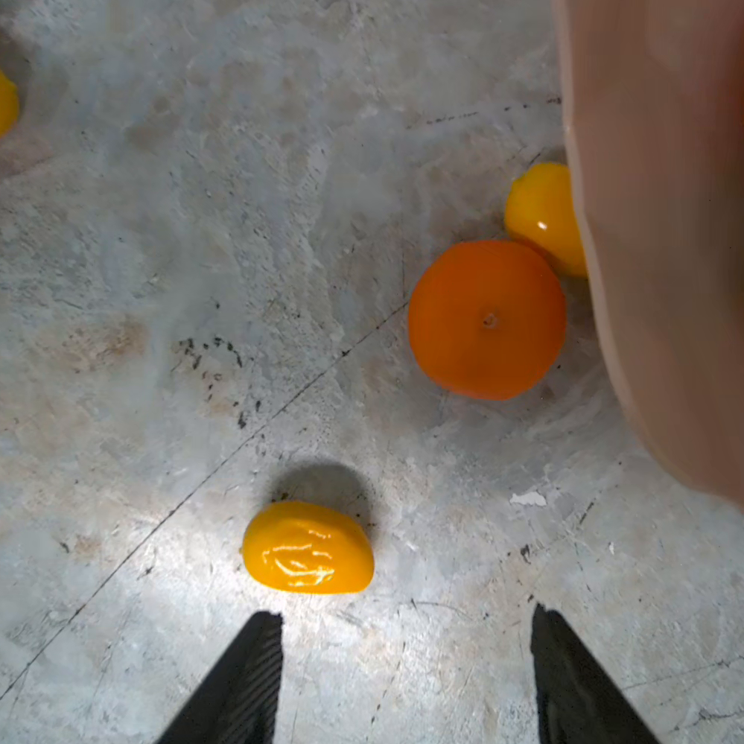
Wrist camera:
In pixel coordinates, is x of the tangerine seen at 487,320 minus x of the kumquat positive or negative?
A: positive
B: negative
A
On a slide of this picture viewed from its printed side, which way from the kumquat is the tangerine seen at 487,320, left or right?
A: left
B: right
B
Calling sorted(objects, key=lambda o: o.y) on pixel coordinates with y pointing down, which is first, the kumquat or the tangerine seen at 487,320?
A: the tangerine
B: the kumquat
A
